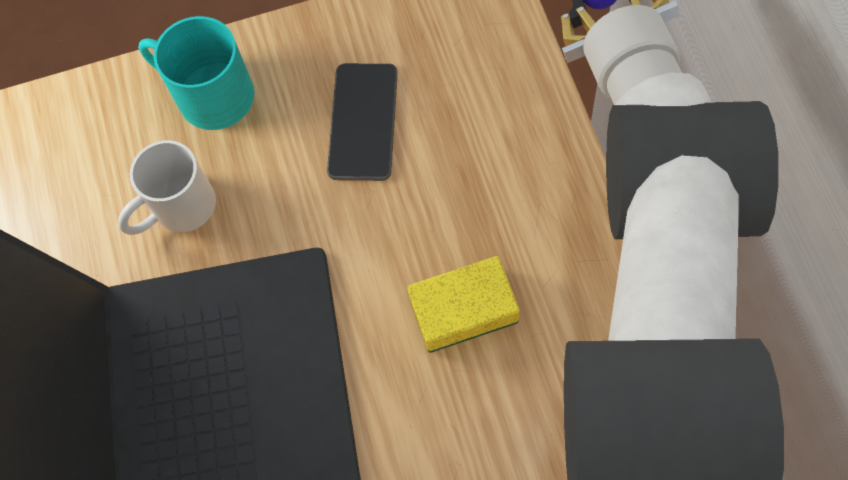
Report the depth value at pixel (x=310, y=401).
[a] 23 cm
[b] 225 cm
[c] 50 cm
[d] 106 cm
[d]
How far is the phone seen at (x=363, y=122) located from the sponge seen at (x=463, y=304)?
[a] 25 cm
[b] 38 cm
[a]
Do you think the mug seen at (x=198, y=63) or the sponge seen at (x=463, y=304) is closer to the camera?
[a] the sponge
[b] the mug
[a]
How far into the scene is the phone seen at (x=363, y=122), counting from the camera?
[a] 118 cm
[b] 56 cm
[a]
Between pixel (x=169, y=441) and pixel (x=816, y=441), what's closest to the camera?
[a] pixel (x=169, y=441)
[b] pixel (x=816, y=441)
[a]
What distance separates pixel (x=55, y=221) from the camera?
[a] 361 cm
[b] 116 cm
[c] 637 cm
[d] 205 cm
[b]
